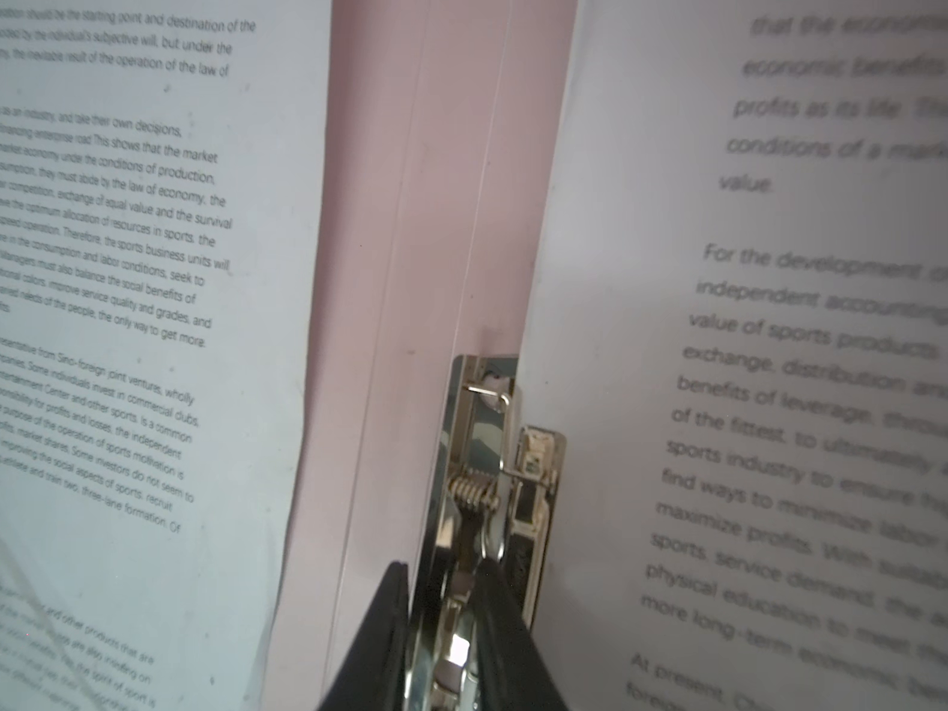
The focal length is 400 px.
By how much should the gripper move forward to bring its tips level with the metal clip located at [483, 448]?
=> about 0.014 meters
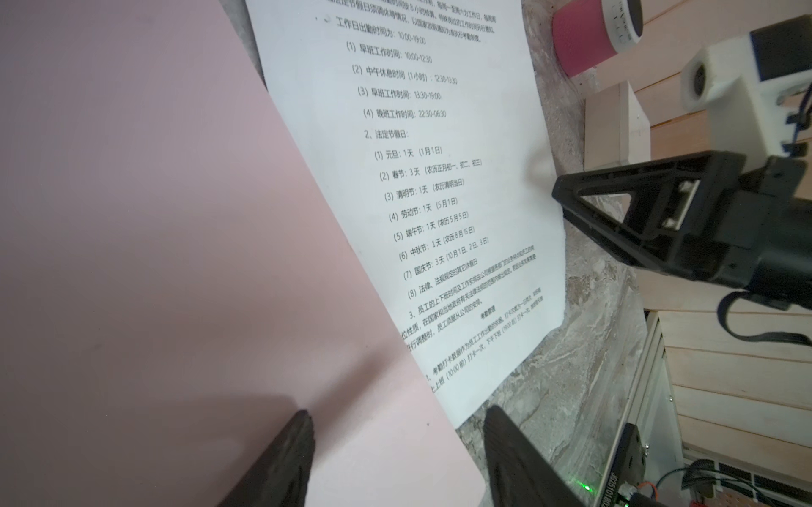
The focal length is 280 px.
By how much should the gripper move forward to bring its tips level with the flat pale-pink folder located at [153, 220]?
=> about 0.016 meters
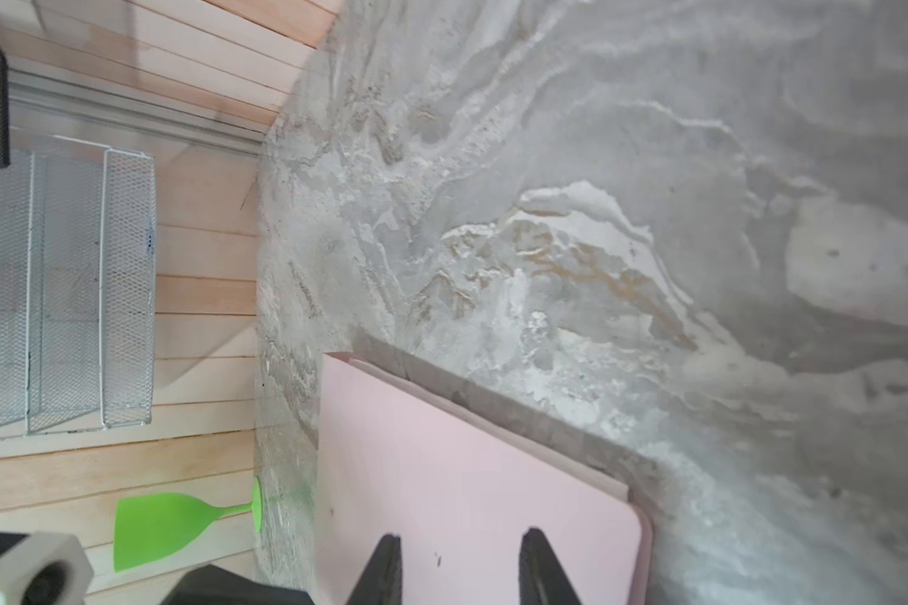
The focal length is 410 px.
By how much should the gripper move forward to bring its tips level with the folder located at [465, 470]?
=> about 0.061 meters
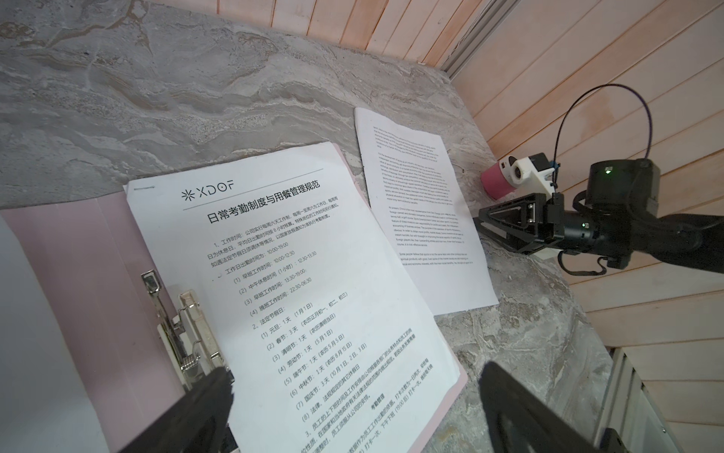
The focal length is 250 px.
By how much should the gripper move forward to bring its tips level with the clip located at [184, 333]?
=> about 0.075 meters
